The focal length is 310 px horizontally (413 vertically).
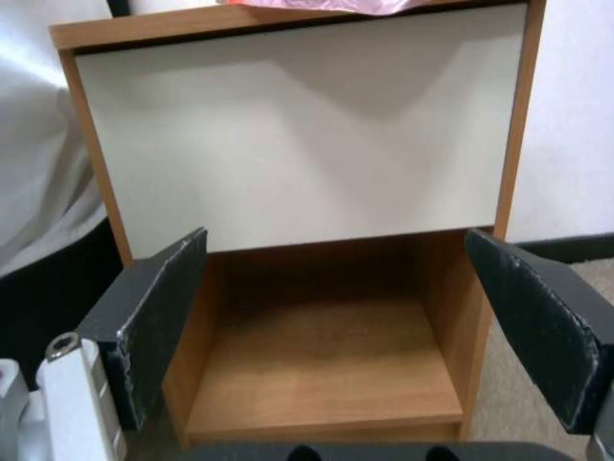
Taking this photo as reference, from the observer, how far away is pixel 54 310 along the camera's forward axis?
0.305 meters

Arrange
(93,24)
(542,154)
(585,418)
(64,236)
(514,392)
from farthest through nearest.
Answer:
1. (542,154)
2. (514,392)
3. (64,236)
4. (93,24)
5. (585,418)

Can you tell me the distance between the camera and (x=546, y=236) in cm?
66.2

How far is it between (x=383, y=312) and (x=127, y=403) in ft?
1.609

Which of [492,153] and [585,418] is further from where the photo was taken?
[492,153]

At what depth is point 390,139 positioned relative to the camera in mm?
257

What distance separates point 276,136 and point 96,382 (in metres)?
0.206

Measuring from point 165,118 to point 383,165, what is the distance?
182mm

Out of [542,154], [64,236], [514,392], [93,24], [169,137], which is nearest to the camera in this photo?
[93,24]

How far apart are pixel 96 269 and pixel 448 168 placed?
38.2 cm

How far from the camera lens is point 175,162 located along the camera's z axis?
26.5cm

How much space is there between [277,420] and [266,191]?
0.255m

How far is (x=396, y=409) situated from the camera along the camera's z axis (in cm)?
40.5

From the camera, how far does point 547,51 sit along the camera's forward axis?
533 millimetres

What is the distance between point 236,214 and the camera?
11.09 inches

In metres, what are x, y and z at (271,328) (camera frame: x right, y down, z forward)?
(-0.060, 0.125, 0.527)

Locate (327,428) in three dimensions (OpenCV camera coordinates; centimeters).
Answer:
(2.7, 19.2, 40.0)

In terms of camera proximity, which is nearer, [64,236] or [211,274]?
[64,236]

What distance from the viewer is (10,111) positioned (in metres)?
0.258

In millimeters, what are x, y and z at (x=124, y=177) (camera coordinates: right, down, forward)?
(-160, -35, 271)

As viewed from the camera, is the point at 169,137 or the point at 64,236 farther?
the point at 64,236

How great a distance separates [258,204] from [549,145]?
1.995 ft

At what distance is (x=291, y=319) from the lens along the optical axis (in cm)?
53.8
